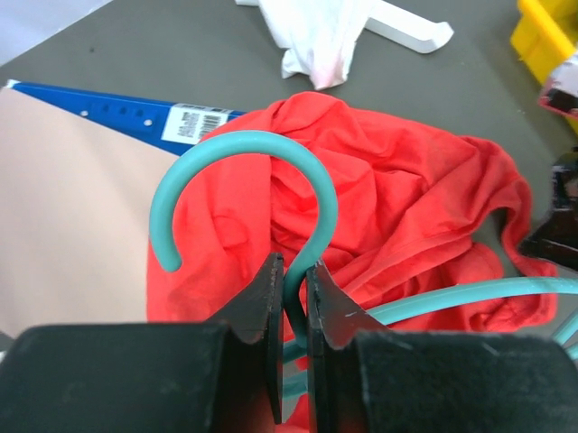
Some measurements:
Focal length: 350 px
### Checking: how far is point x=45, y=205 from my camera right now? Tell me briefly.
From the viewpoint of this photo, point x=45, y=205 is 38 cm away.

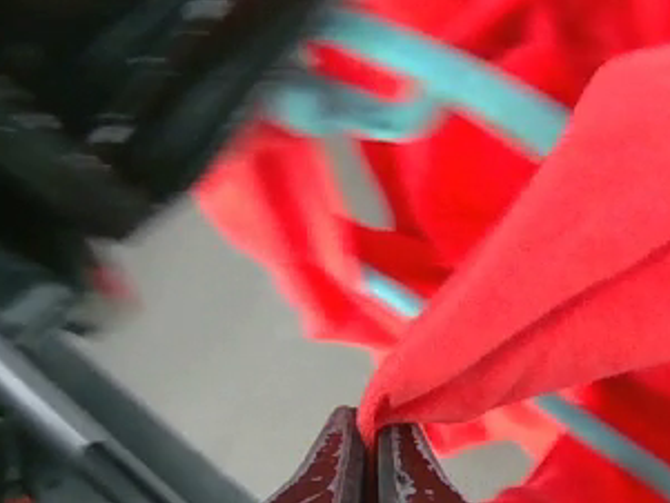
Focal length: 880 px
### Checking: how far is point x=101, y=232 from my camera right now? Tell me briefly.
From the viewpoint of this photo, point x=101, y=232 is 15 cm away.

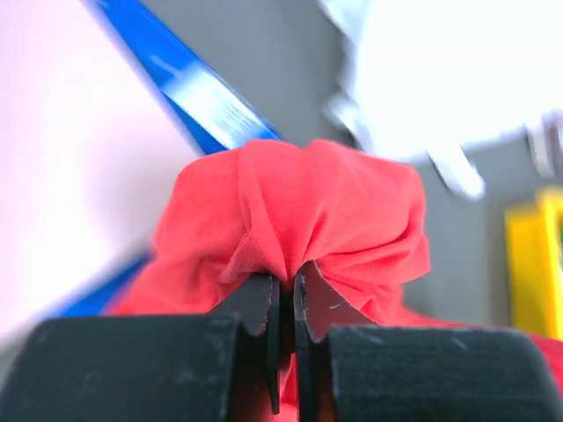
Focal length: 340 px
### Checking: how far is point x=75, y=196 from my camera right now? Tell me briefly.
From the viewpoint of this photo, point x=75, y=196 is 25 cm away.

